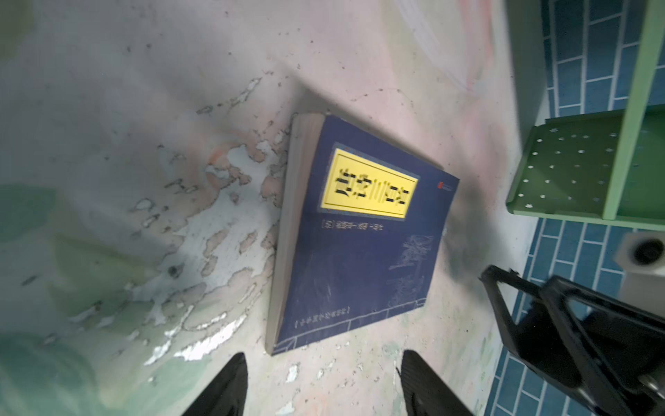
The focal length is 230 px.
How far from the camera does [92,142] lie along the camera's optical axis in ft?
0.277

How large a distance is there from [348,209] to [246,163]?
6.4 centimetres

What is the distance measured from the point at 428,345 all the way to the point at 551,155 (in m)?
0.398

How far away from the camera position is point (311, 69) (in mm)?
134

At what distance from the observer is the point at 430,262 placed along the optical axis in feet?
0.781

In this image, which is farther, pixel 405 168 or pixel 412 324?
pixel 412 324

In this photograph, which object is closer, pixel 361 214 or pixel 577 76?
pixel 361 214

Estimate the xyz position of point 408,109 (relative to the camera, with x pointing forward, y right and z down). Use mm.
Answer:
(200, 72, -93)

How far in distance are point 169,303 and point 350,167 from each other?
11.2 cm

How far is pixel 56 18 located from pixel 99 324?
0.333 ft

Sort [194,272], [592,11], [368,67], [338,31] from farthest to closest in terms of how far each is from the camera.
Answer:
[592,11], [368,67], [338,31], [194,272]

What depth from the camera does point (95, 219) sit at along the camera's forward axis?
0.088 meters

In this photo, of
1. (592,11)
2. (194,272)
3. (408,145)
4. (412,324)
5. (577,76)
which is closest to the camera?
(194,272)

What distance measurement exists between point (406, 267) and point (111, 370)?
0.198 m

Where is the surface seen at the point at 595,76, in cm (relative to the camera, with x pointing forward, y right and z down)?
(47.4, 55.2, -28.3)

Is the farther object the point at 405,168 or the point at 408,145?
the point at 408,145

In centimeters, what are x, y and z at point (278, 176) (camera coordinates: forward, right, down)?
(13.2, -2.6, -2.6)

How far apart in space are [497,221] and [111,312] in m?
0.531

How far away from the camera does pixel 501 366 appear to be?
67.6 cm

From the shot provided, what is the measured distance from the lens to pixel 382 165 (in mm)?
153

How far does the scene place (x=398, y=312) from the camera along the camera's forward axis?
223 mm

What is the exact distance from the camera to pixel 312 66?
13.5cm

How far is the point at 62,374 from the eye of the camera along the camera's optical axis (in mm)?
89
